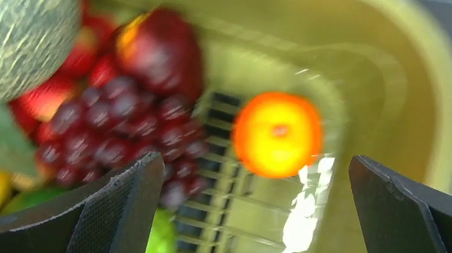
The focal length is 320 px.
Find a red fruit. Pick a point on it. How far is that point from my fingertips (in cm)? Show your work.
Where the fingertips would meet: pixel (256, 164), depth ≈ 14.9 cm
Red fruit: pixel (43, 101), depth ≈ 24.2 cm
Ahead = object depth - fingertip depth = 24.2 - 14.9 = 9.3 cm
Right of the fingertips ≈ -16.4 cm
Down from the fingertips ≈ -3.7 cm
Total distance = √(ahead² + right² + down²) = √(9.3² + (-16.4)² + (-3.7)²) = 19.2 cm
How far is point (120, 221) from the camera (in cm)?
10.6
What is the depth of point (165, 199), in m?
0.261
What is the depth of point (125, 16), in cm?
27.1
